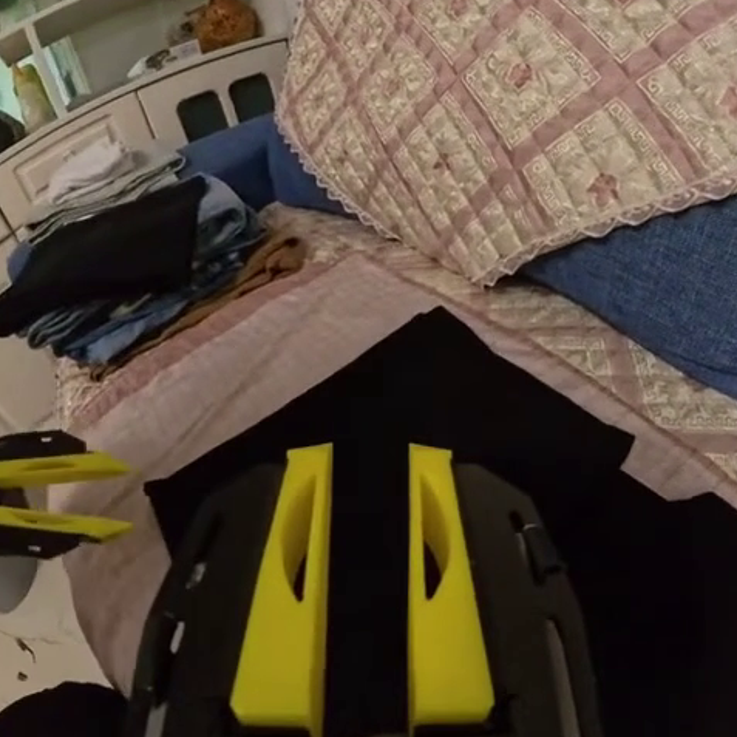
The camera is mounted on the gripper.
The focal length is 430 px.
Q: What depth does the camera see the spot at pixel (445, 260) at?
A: About 64.1 centimetres
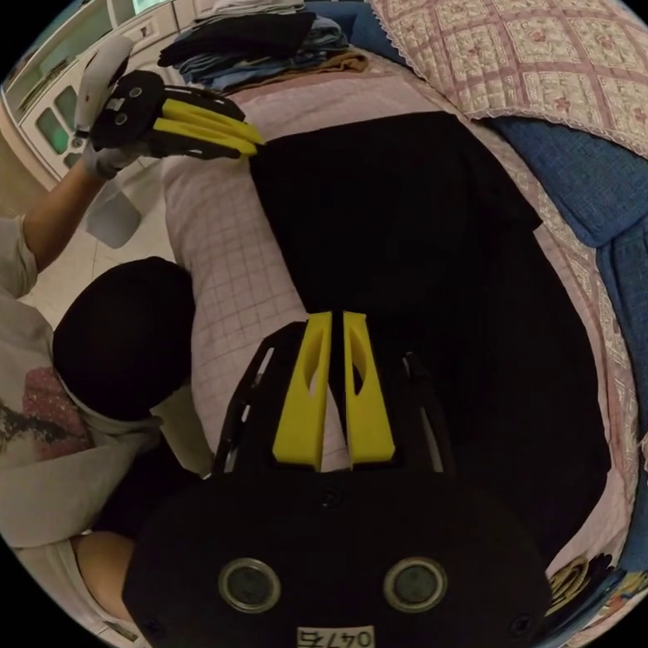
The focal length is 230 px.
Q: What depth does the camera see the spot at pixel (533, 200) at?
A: About 28.8 centimetres
